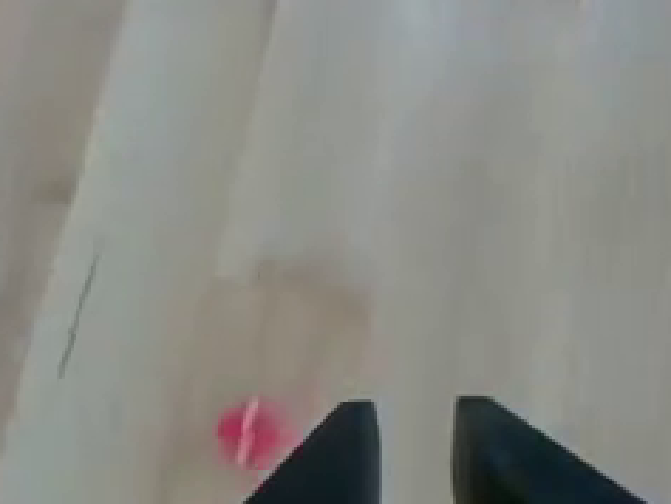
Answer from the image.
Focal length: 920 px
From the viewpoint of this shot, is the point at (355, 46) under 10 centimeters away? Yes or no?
No.
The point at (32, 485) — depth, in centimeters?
It's roughly 23.5 centimeters from the lens.
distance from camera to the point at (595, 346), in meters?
I'd say 0.231 meters.
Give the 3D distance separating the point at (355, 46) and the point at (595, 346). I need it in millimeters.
It's about 110 millimeters.
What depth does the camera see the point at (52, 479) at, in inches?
I'd say 9.3 inches.
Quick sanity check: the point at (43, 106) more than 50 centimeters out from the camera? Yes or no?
No.
